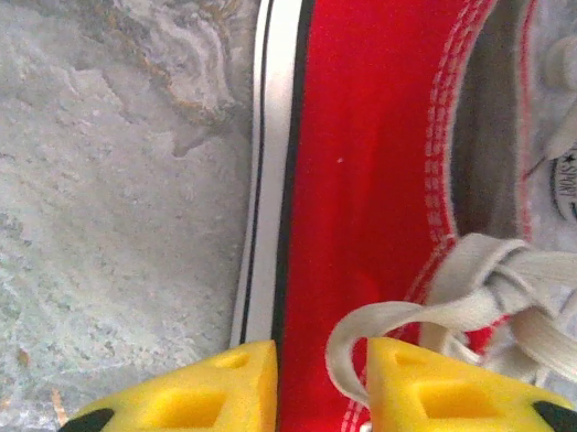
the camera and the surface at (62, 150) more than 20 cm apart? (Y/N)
N
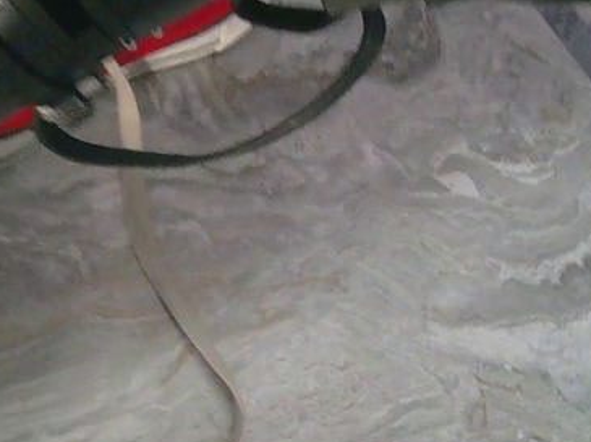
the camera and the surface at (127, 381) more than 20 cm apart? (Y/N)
Y
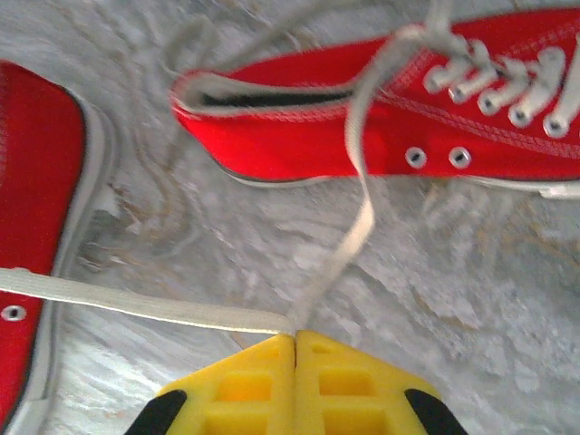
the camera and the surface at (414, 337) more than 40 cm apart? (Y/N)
N
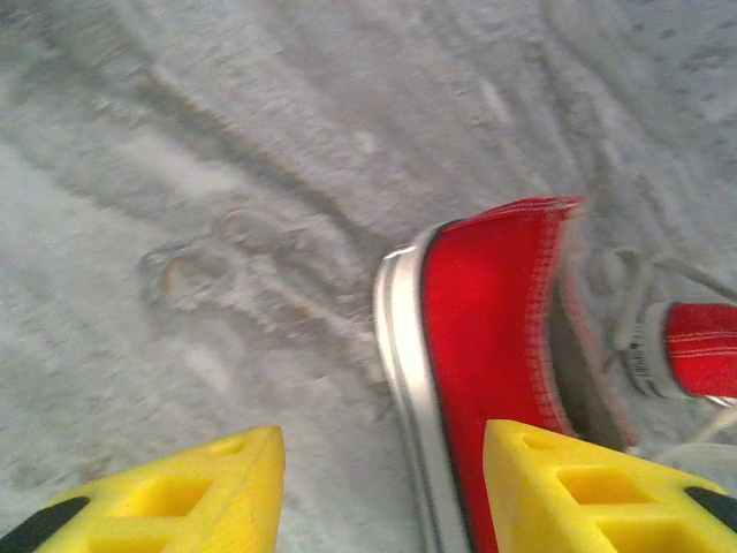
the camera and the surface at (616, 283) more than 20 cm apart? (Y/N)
Y
